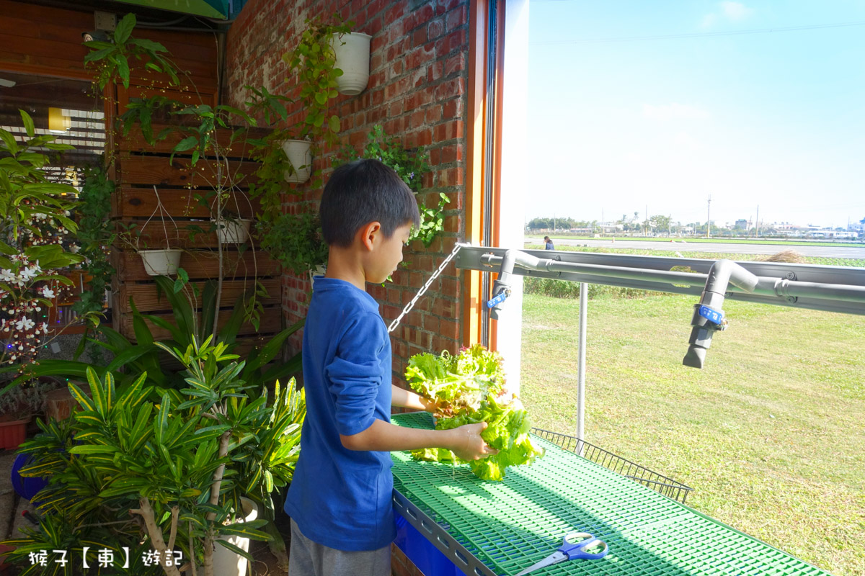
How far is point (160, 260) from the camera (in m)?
3.387
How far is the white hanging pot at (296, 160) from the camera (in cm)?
326.4
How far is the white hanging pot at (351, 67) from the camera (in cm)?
255.7
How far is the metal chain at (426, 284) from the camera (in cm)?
193.7
